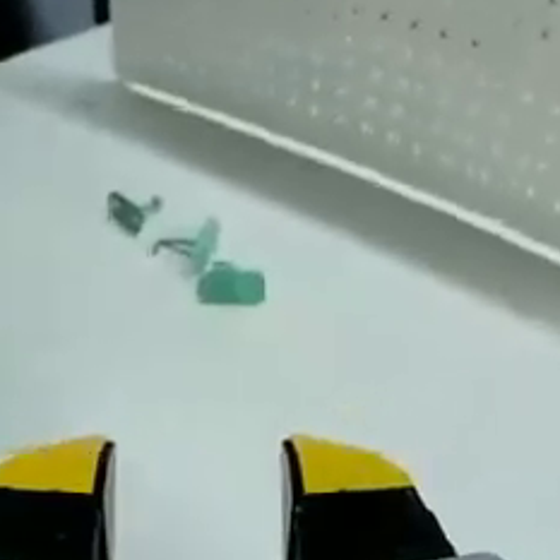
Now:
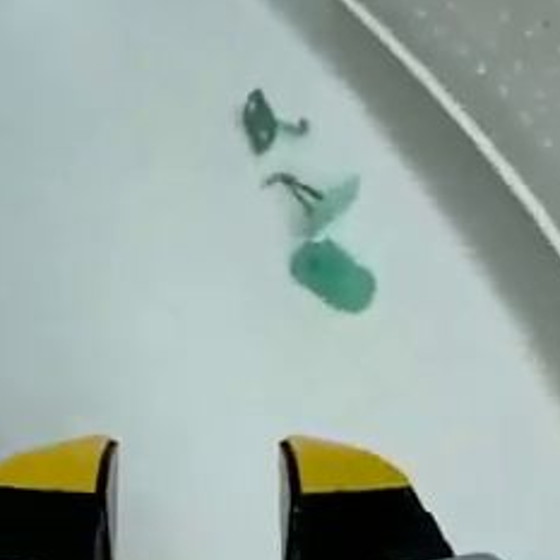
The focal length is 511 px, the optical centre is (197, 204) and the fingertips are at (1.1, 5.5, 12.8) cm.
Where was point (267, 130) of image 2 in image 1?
[137, 216]
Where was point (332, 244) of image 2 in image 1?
[220, 265]
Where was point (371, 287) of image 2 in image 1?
[261, 280]
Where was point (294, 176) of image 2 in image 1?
[169, 238]
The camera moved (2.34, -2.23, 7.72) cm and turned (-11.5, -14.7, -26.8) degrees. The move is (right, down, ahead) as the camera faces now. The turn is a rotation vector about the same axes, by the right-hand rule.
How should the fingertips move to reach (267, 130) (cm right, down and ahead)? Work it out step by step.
Same point in image 1: (137, 216)
Lens distortion: too large to triangulate
Depth ≈ 29.6 cm
Right of the camera = (x − centre x) × depth ÷ focal length = (267 − 197) × 29.6 ÷ 511 = 4.1 cm
Down from the camera = (y − centre y) × depth ÷ focal length = (130 − 204) × 29.6 ÷ 511 = -4.3 cm
From the fingertips = (right, down, depth) − fingertips = (4.1, -4.3, 29.6) − (1.1, 5.5, 12.8) = (3.0, -9.8, 16.8) cm
Would the fingertips close on that exact spot? no
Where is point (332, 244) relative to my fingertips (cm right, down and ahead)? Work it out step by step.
Same point in image 1: (220, 265)
Lens distortion: small
Corrected for the turn = (220, 265) rotated by (11.5, 14.7, 26.8) degrees = (343, 201)
Disparity in y = 201 − 244 = -43 px
Pixels from centre = 201 − 204 = -3 px
Depth = (focal length × move down − pixels from centre × move ahead) ÷ disparity = (511 × (-2.23) − (-3) × 7.72) ÷ (-43) = (-1139.53 − (-23.16)) ÷ (-43) = -1116.37 ÷ (-43) = 26.0 cm
Right of the camera ≈ 7.1 cm
Down from the camera ≈ 2.1 cm
From the fingertips = (right, down, depth) − fingertips = (7.1, 2.1, 26.0) − (1.1, 5.5, 12.8) = (6.0, -3.4, 13.2) cm
Would the fingertips close on that exact spot? no
